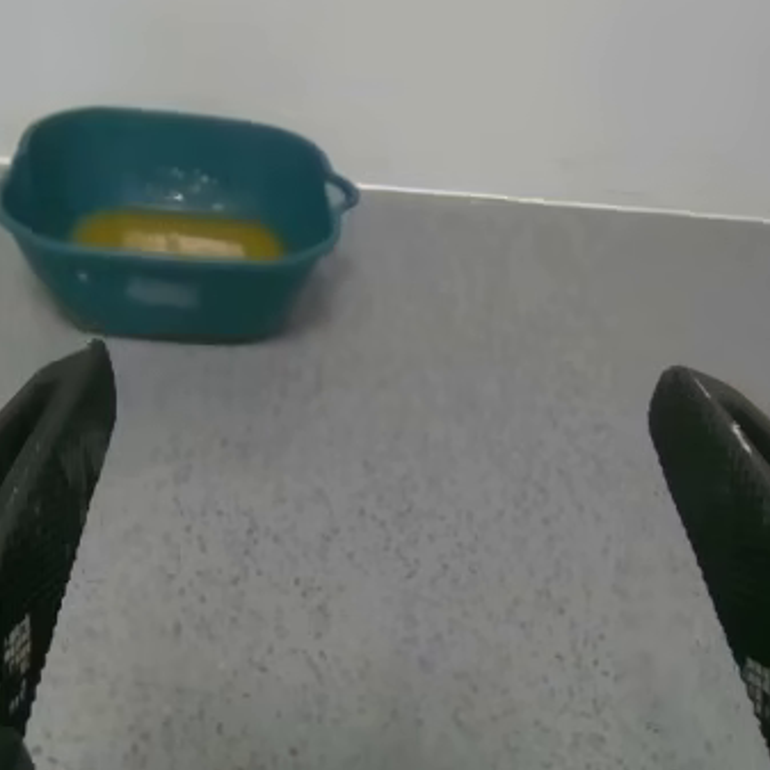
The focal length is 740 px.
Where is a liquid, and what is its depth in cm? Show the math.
Position in the image: (204, 236)
Endpoints: (74, 226), (279, 242)
Apparent span = √((279 - 74)² + (242 - 226)²) = 206 px
True span ≈ 15.3 cm
Depth = focal length × true span / apparent span = 740 × 15.3 / 206 = 55.0 cm
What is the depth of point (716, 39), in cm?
64.7
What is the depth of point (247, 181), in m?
0.572
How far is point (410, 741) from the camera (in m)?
0.303
